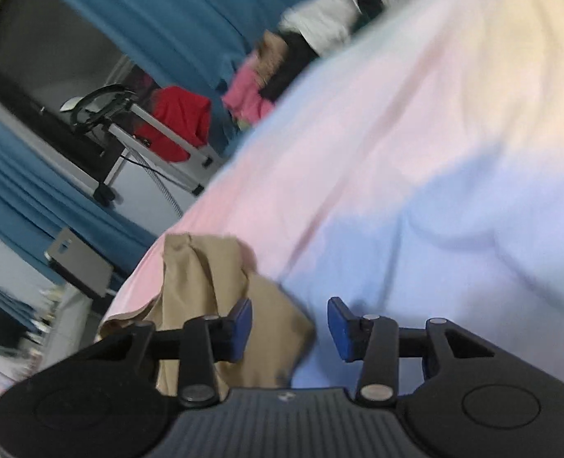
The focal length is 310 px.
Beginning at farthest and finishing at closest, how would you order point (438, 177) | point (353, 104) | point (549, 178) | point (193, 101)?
point (193, 101) > point (353, 104) > point (438, 177) > point (549, 178)

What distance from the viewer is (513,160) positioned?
14.8 cm

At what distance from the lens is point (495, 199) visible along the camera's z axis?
0.481 ft

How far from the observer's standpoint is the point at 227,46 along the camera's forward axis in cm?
121.9

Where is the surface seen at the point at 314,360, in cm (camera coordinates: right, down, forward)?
(2.0, 8.0, 17.5)

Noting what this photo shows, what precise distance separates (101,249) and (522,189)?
6.211ft

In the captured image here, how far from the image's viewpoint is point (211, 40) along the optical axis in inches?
46.83

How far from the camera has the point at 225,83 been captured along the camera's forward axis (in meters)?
1.27

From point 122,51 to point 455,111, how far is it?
1.44 metres

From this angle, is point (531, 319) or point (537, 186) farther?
point (537, 186)

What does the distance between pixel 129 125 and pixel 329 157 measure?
1.05 m

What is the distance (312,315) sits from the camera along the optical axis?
0.649ft

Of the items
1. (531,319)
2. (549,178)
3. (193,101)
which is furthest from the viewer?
(193,101)

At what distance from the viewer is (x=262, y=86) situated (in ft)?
3.38

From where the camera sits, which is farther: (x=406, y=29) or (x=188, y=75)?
(x=188, y=75)

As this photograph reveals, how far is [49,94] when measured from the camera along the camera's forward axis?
1285 mm

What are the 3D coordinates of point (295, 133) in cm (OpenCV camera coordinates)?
(1.4, -10.7, 33.5)

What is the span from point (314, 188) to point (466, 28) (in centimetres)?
24.9

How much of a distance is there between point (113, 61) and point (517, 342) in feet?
5.95

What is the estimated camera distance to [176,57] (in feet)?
3.90

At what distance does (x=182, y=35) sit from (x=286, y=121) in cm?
115.7

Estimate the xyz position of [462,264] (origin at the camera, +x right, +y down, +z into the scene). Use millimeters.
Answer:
(99, 19, 148)

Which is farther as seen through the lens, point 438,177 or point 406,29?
point 406,29
